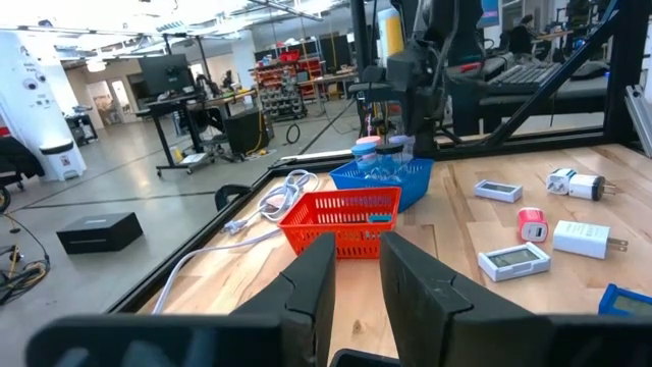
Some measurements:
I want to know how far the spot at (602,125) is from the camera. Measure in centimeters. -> About 66.6 centimeters.
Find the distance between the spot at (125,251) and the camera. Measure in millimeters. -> 2448 millimeters from the camera.
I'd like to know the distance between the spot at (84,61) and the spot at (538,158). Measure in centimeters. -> Best guess: 627.4 centimeters.
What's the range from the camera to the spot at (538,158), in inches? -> Roughly 24.6 inches from the viewpoint.
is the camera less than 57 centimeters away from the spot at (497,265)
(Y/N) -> Y.
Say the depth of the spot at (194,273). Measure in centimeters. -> It's 46.3 centimeters away.
